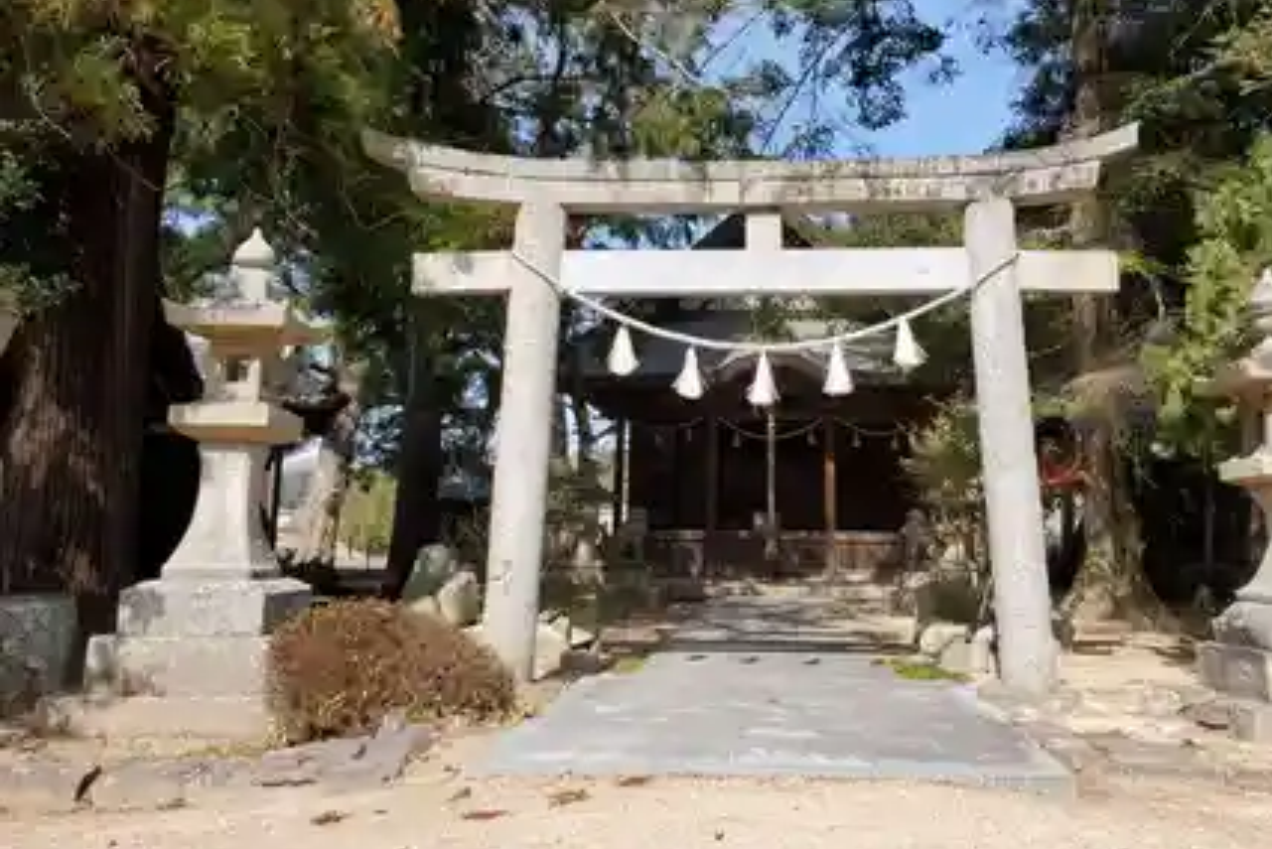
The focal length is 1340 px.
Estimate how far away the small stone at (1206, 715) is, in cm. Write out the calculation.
Edges: (1181, 712), (1231, 715)
Real span ~ 34.6 cm
Apparent span = sqrt((1231 - 1181)**2 + (715 - 712)**2) = 50 px
Depth = focal length * real span / apparent span = 1340 * 34.6 / 50 = 927.3 cm
